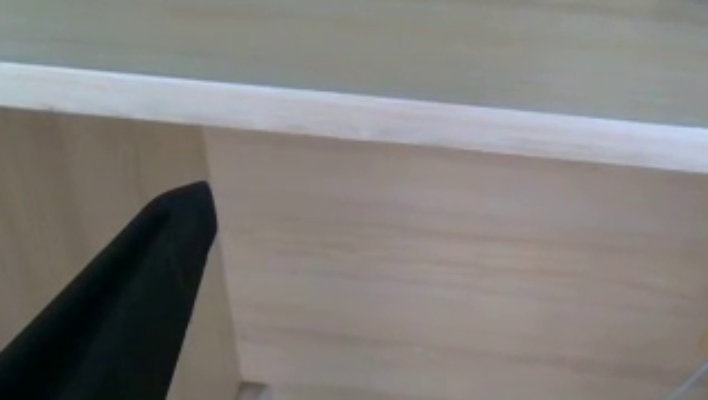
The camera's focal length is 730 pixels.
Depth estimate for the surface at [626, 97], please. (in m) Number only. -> 0.230
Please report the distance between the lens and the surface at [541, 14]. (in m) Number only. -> 0.301
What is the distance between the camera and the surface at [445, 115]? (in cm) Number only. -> 21.8
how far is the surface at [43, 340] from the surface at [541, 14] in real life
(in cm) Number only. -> 25.6
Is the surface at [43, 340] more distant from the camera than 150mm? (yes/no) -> no
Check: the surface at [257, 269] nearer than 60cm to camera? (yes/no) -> no
